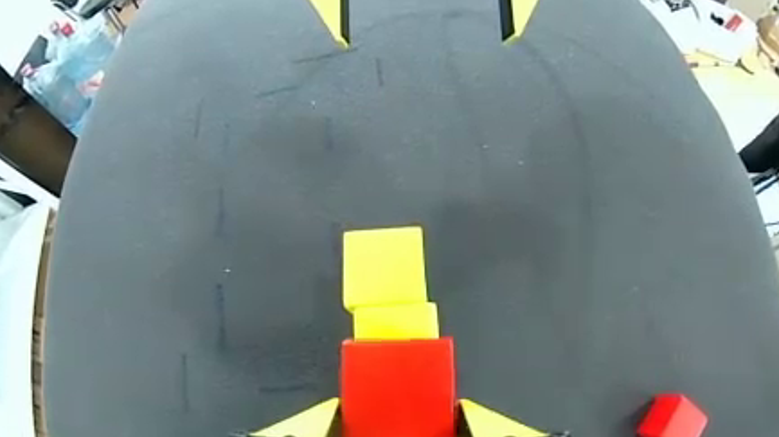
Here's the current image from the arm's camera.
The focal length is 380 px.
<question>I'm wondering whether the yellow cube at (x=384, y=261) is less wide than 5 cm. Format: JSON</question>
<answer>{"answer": true}</answer>
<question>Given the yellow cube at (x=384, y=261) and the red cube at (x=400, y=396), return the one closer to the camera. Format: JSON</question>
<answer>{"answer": "red cube"}</answer>
